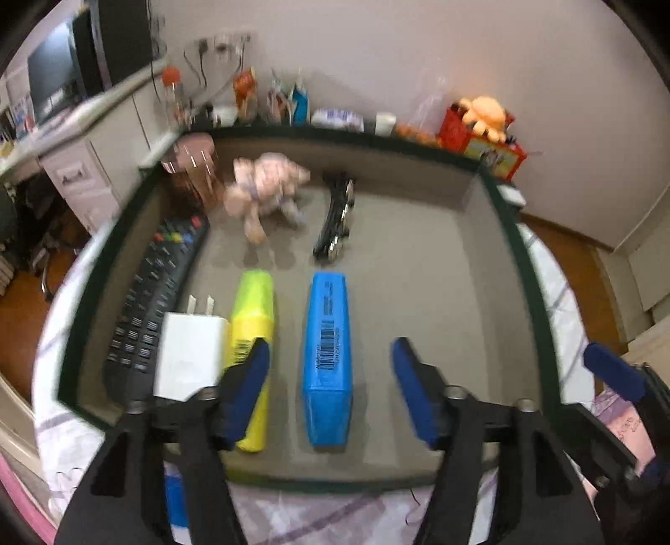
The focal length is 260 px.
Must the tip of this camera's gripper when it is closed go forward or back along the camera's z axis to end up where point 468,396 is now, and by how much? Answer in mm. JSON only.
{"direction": "back", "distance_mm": 58}

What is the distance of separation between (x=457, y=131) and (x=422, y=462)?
3.299 feet

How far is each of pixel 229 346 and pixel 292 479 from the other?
84mm

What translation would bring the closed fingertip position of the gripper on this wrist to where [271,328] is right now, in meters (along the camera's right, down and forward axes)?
(-0.032, -0.006, 0.008)

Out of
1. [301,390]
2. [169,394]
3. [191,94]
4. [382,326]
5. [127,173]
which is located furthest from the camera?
[191,94]

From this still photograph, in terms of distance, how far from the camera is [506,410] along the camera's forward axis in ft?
0.211

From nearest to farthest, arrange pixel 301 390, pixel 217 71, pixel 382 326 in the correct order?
pixel 301 390, pixel 382 326, pixel 217 71

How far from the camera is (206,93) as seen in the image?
758mm

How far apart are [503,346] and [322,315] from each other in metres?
0.130

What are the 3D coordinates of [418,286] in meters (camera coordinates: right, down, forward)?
(0.064, 0.007, 0.178)

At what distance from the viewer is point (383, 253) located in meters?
0.189

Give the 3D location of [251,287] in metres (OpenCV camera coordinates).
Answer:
(-0.045, 0.007, 0.146)

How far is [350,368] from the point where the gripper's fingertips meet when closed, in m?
0.019

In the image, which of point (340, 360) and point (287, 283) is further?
point (287, 283)

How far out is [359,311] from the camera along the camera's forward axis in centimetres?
16.4

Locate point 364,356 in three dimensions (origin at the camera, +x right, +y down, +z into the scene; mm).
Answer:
(22, 49, 150)

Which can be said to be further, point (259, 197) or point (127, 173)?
point (127, 173)

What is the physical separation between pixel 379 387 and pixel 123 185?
2.971 ft

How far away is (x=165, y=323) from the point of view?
12.4cm

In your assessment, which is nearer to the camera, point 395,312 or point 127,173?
point 395,312

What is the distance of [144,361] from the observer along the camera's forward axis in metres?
0.116

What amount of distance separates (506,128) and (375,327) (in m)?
1.210

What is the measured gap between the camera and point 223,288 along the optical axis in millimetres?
162

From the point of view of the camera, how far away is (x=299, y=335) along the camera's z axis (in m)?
0.152

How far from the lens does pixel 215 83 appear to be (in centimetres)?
72.9

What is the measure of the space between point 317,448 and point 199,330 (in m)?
0.091

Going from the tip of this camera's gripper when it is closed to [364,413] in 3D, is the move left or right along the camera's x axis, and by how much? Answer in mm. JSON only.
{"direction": "right", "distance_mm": 20}
